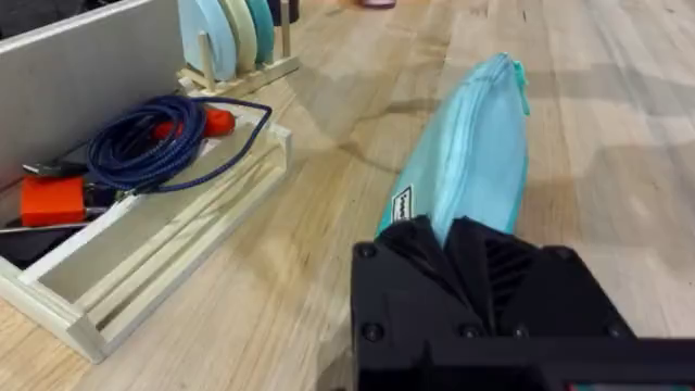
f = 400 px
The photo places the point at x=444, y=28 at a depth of 56.5 cm.
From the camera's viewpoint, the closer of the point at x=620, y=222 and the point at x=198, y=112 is the point at x=198, y=112.
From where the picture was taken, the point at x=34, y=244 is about 22.0 cm away.
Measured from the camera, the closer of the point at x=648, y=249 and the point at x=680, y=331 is the point at x=680, y=331.
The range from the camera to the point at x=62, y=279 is 20.7 cm.
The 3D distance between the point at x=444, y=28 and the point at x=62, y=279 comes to 54.3 cm.
